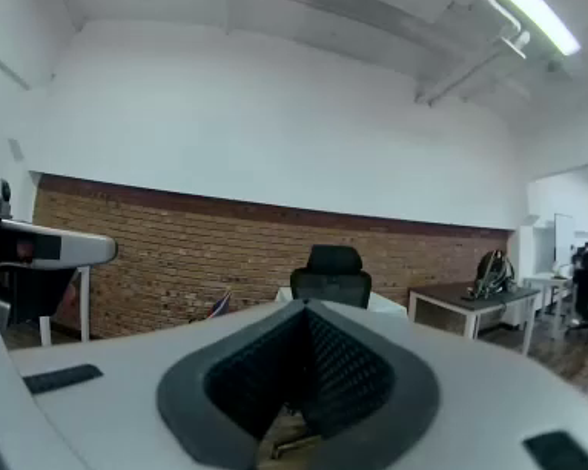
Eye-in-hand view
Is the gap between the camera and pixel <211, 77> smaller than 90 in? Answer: yes
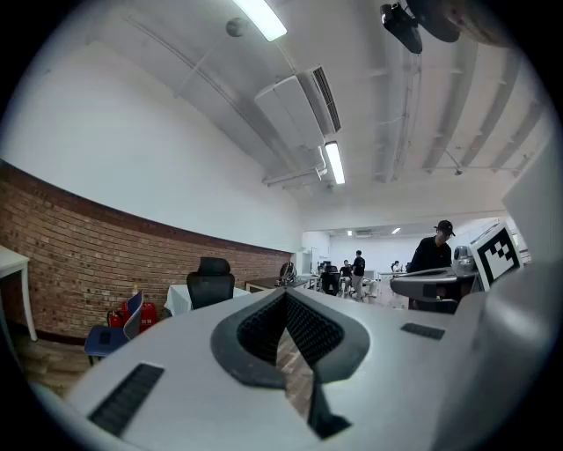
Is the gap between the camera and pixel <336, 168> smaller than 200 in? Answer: yes
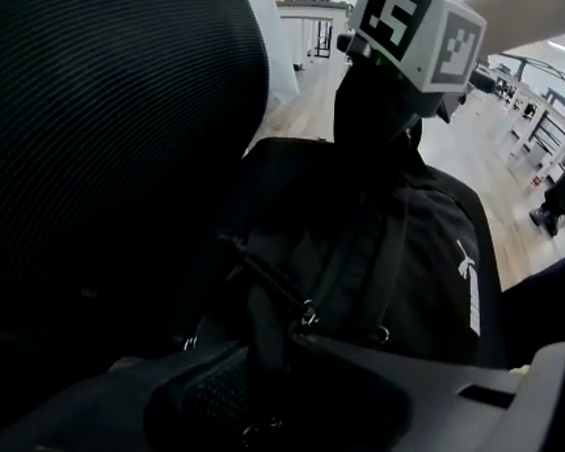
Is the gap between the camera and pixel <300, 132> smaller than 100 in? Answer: yes
